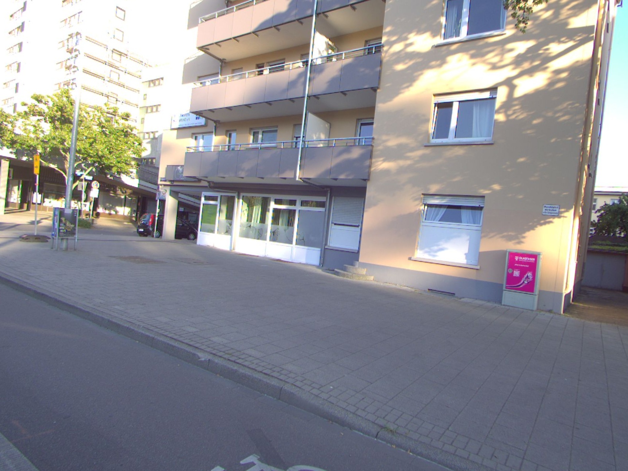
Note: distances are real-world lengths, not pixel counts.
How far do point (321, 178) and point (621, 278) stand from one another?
22.2 meters

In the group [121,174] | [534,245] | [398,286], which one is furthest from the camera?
[121,174]

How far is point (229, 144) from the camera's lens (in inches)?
741

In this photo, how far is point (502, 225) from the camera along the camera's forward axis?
9.58 m

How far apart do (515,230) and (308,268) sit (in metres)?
6.81

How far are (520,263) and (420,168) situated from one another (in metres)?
3.76

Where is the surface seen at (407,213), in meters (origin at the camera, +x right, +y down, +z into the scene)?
(2.75, -0.63, 11.19)

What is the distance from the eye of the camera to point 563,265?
28.6 ft

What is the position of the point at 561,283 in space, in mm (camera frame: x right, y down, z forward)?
(5814, 1085, 8716)

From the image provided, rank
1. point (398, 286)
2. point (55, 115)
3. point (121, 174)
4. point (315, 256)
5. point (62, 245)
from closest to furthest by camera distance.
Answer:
point (398, 286), point (62, 245), point (315, 256), point (55, 115), point (121, 174)

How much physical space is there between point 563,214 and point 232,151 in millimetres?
11783

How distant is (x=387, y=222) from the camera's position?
11614 millimetres

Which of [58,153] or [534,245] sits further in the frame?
[58,153]

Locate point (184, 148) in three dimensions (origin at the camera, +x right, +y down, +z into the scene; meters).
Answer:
(-6.60, -4.26, 20.45)

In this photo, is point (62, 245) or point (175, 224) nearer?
point (62, 245)

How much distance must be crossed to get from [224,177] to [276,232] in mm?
2981

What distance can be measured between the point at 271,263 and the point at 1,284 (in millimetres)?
8127

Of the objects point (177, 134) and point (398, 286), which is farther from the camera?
point (177, 134)

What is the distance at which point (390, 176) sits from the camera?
38.1 feet

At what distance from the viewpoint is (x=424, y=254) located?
10980 millimetres

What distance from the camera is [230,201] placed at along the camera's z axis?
1908 centimetres

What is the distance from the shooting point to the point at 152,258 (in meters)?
12.7

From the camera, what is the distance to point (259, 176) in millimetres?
14768
